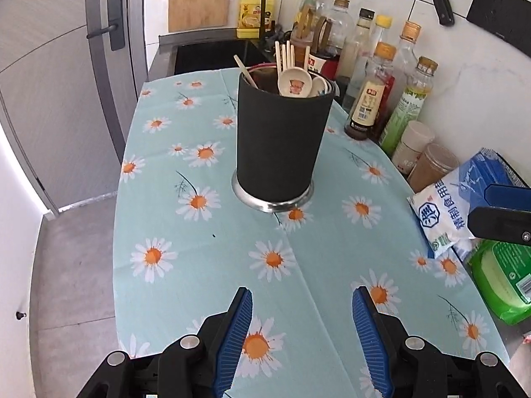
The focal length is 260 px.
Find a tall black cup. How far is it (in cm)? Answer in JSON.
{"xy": [280, 130], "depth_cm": 25.4}
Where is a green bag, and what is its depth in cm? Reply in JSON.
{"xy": [516, 282], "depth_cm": 27.0}
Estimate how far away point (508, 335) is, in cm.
28.6
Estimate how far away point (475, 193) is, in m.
0.317
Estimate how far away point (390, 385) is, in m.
0.065
